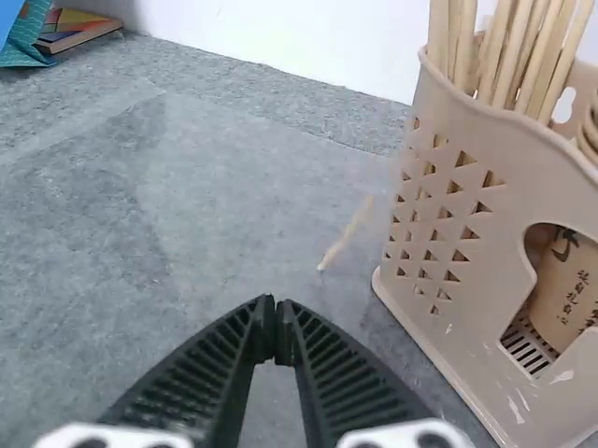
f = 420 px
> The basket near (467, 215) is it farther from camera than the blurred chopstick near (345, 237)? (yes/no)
no
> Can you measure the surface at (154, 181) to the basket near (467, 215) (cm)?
around 26.1 cm
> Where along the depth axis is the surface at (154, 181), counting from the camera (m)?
around 0.349 m
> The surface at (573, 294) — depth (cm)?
around 15.7 cm
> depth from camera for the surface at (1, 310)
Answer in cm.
around 25.7 cm
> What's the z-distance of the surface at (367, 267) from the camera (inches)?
around 11.8 in
